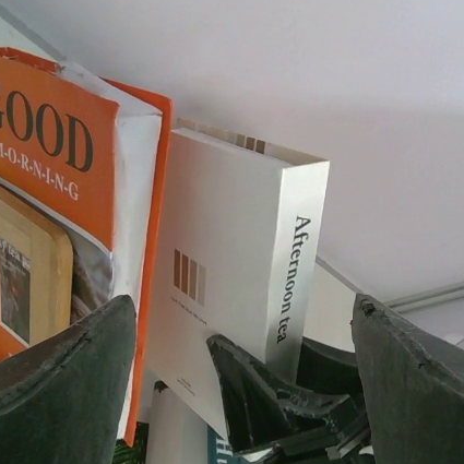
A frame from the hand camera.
fingertip-to-orange book lateral offset:
0.103 m left
jaw tips to the orange book forward along the tool axis:
0.146 m
